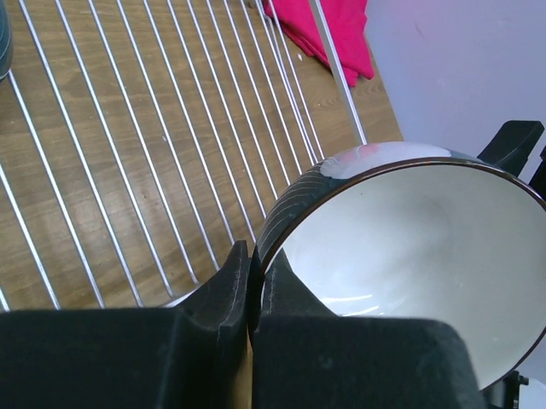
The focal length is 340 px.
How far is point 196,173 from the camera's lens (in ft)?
1.132

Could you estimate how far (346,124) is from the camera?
1.767ft

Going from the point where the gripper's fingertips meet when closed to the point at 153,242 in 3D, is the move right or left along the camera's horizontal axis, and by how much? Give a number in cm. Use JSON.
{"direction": "left", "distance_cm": 10.4}

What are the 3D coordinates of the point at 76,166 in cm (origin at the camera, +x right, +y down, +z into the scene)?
(-16.4, -3.5, 27.3)

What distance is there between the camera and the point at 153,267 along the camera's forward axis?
0.981 ft

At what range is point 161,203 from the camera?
0.315 metres

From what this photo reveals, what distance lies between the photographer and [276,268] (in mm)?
108

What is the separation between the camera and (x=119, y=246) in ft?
0.925

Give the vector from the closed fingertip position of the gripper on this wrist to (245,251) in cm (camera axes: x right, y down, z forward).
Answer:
(-0.5, -0.2, -2.0)

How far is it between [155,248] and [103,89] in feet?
0.494

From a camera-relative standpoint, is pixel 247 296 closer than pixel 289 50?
Yes

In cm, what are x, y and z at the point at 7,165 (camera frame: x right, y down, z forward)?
(-19.8, -3.2, 24.3)

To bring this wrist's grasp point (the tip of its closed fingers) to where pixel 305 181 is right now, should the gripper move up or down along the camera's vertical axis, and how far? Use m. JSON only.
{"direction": "up", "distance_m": 0.029}

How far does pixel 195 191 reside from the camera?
1.120 ft

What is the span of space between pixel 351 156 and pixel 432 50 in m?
0.614

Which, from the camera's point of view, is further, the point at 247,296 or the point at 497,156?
the point at 497,156

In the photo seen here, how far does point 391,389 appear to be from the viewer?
29mm

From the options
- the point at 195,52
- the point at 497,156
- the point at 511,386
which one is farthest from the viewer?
the point at 511,386

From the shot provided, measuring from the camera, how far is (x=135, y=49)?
32.4 cm

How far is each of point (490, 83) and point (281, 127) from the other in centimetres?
39.6

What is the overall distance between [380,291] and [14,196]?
26.1 centimetres

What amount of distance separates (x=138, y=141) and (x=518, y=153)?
0.299 metres

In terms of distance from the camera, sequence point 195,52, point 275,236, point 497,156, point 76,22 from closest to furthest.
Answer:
point 275,236 < point 497,156 < point 76,22 < point 195,52

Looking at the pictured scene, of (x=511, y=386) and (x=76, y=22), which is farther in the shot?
(x=511, y=386)

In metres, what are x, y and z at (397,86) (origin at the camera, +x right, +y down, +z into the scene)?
(0.244, -0.243, 0.660)

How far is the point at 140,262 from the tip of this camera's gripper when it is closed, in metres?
0.184

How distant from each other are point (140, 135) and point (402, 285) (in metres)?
0.263
